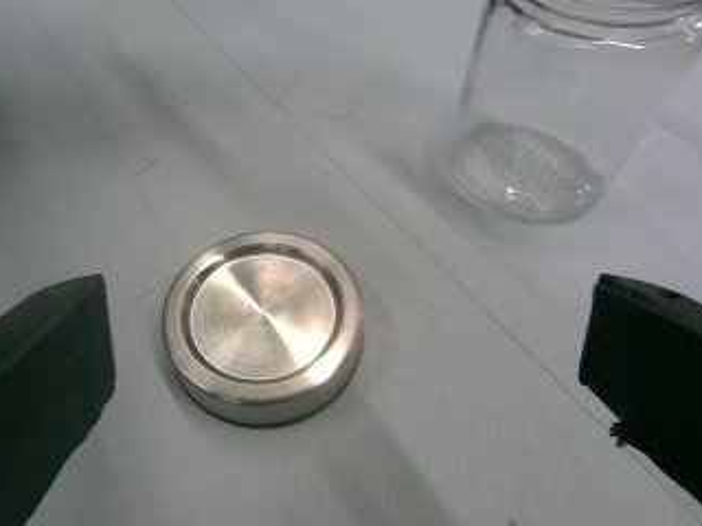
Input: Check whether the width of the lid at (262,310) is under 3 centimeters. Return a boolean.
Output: false
